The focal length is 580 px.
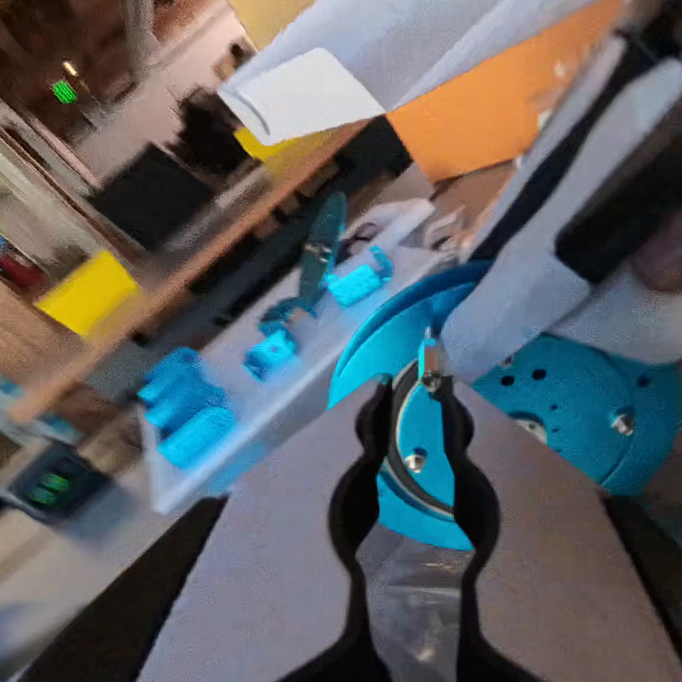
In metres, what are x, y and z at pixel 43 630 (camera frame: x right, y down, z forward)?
(-0.219, 0.221, 0.439)

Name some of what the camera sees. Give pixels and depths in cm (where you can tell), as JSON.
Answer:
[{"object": "standoff", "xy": [431, 364]}, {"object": "blue assembly", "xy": [577, 405], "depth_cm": 17.7}]

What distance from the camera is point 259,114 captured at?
83.6 cm

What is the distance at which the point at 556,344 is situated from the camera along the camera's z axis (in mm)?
168

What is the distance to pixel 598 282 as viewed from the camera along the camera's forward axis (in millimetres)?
129

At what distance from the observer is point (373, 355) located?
17.6 cm

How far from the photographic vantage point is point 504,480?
0.303 ft

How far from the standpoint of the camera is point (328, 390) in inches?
17.86

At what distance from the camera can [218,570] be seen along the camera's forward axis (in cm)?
7.9

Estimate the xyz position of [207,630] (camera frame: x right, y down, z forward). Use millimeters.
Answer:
(-16, 37, 70)

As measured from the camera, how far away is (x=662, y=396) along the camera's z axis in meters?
0.172
